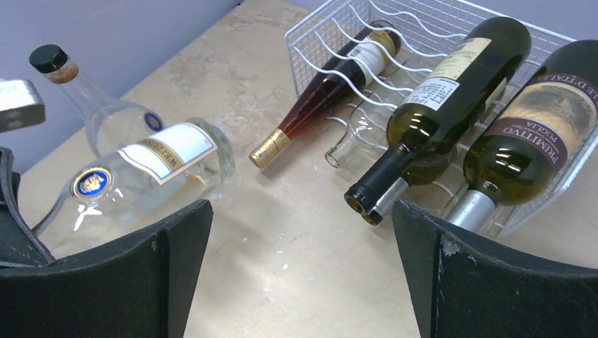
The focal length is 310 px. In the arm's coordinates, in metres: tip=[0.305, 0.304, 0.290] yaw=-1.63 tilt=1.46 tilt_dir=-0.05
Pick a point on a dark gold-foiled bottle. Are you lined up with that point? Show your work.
Dark gold-foiled bottle: at (522, 151)
Where the gripper would land, going straight down: (327, 303)
Error right in the image ≈ 0.184 m
Error up in the image ≈ 0.093 m
Image right, in the arm's axes = (cos(yaw), sin(yaw)) = (cos(-1.63), sin(-1.63)) = (-0.059, -0.998)
Image up, in the arm's axes = (-sin(yaw), cos(yaw)) = (0.998, -0.059)
Move = error right × image right + error up × image up = 0.184 × (-0.059, -0.998) + 0.093 × (0.998, -0.059) = (0.082, -0.189) m
New position = tip + move = (0.305, 0.304) + (0.082, -0.189) = (0.387, 0.115) m
Length of the move = √(0.082² + (-0.189)²) = 0.206 m
Lined up (within 0.02 m)? 0.206 ≥ 0.02, so no
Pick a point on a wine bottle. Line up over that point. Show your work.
Wine bottle: at (441, 108)
Where the gripper would land, going straight down: (327, 303)
Error right in the image ≈ 0.125 m
Error up in the image ≈ 0.148 m
Image right, in the arm's axes = (cos(yaw), sin(yaw)) = (cos(-1.63), sin(-1.63)) = (-0.059, -0.998)
Image up, in the arm's axes = (-sin(yaw), cos(yaw)) = (0.998, -0.059)
Move = error right × image right + error up × image up = 0.125 × (-0.059, -0.998) + 0.148 × (0.998, -0.059) = (0.140, -0.133) m
New position = tip + move = (0.305, 0.304) + (0.140, -0.133) = (0.445, 0.171) m
Length of the move = √(0.140² + (-0.133)²) = 0.193 m
Lined up to begin with (within 0.02 m)? 0.193 ≥ 0.02, so no
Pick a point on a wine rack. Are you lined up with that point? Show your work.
Wine rack: at (432, 22)
Where the gripper would land, going straight down: (327, 303)
Error right in the image ≈ 0.181 m
Error up in the image ≈ 0.372 m
Image right, in the arm's axes = (cos(yaw), sin(yaw)) = (cos(-1.63), sin(-1.63)) = (-0.059, -0.998)
Image up, in the arm's axes = (-sin(yaw), cos(yaw)) = (0.998, -0.059)
Move = error right × image right + error up × image up = 0.181 × (-0.059, -0.998) + 0.372 × (0.998, -0.059) = (0.361, -0.203) m
New position = tip + move = (0.305, 0.304) + (0.361, -0.203) = (0.666, 0.101) m
Length of the move = √(0.361² + (-0.203)²) = 0.414 m
Lined up (within 0.02 m)? 0.414 ≥ 0.02, so no
